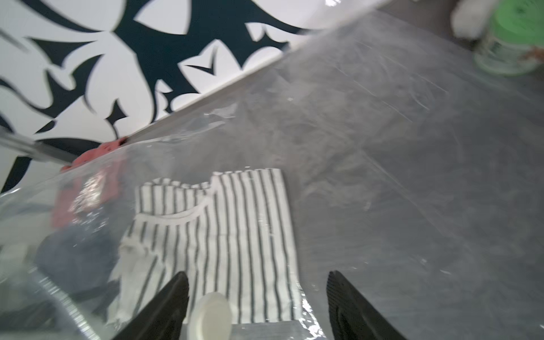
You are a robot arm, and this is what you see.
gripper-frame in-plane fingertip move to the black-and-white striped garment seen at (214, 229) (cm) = left 8.6 and down 14.0
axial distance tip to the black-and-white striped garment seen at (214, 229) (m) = 0.186
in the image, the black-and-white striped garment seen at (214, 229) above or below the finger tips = above
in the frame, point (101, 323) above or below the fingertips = below
